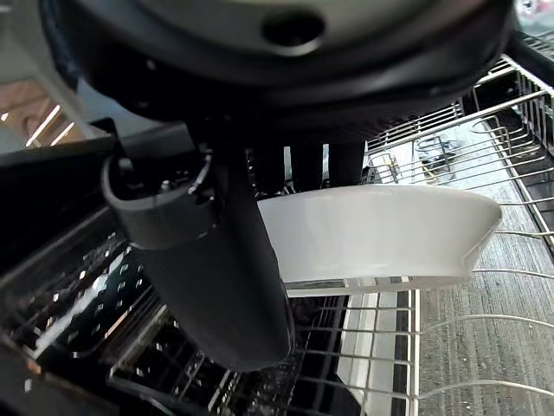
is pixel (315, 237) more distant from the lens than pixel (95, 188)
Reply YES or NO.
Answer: NO
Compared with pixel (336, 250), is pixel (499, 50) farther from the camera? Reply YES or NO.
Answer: NO
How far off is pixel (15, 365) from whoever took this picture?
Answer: approximately 10.6 centimetres
